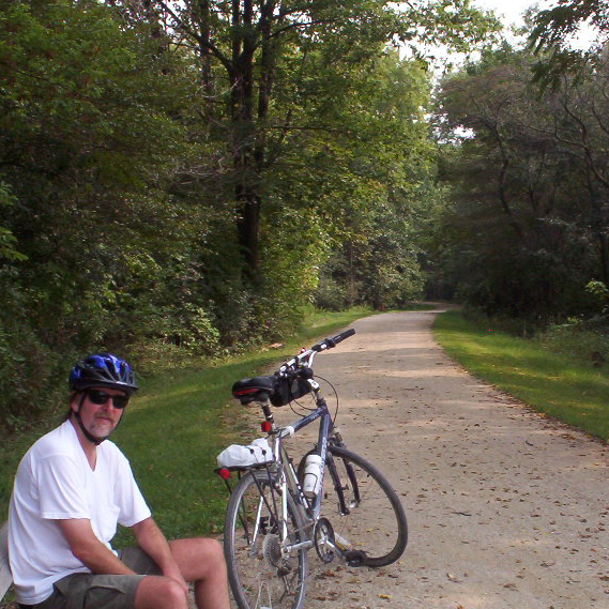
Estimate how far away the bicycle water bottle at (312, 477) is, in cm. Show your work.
Edge pixels: (314, 454), (310, 499)
Actual span ≈ 26.6 cm
Span in the image = √((314 - 310)² + (499 - 454)²) = 45 px
Focal length ≈ 920 px
Distance = focal length · actual span / span in the image = 920 · 26.6 / 45 = 543.8 cm
